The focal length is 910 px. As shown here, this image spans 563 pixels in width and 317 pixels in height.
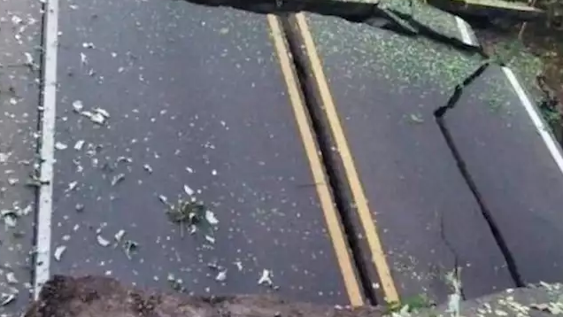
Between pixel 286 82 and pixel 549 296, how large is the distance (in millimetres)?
2971

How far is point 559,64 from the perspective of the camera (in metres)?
15.7

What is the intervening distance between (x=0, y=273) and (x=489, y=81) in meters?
4.80

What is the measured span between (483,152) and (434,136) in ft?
1.29

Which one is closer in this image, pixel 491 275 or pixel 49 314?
pixel 49 314

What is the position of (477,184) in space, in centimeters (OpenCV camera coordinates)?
(139, 19, 652)

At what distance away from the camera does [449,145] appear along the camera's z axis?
22.4 ft

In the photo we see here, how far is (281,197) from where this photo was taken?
230 inches

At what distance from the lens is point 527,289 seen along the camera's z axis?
4598 mm

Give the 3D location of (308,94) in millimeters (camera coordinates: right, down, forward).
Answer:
(203, -487, 6924)

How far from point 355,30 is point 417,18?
2.81 feet

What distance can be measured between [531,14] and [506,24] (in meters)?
0.27

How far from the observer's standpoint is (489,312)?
14.1 feet

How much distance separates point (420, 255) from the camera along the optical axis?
5709 mm

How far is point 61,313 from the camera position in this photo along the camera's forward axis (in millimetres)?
3915

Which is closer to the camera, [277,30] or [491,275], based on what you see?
[491,275]

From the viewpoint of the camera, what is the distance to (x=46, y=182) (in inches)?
207

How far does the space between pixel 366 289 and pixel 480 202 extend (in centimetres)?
141

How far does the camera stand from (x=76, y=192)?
5278 millimetres

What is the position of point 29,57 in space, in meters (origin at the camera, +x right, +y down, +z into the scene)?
(-1.74, -0.70, 6.22)

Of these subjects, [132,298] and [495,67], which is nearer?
[132,298]

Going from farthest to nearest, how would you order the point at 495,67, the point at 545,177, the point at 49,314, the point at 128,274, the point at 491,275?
the point at 495,67 → the point at 545,177 → the point at 491,275 → the point at 128,274 → the point at 49,314

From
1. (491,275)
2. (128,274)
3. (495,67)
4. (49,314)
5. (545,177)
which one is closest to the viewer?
(49,314)
